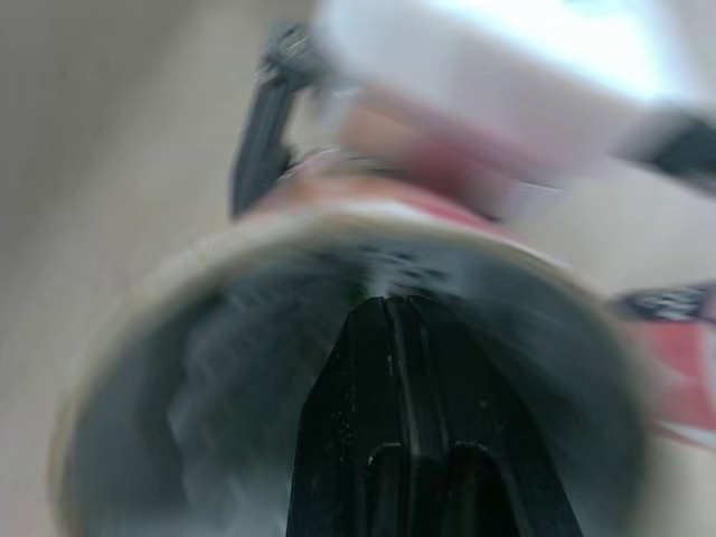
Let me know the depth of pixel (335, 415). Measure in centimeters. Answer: The depth is 6.2 centimeters.
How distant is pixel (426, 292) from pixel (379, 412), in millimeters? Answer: Straight line: 41 millimeters.
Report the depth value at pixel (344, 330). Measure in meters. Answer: Its depth is about 0.076 meters.
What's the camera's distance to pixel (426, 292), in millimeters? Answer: 97 millimeters from the camera.
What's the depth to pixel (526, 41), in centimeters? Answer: Maybe 4.8 centimeters.
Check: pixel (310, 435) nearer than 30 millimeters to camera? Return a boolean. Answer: False
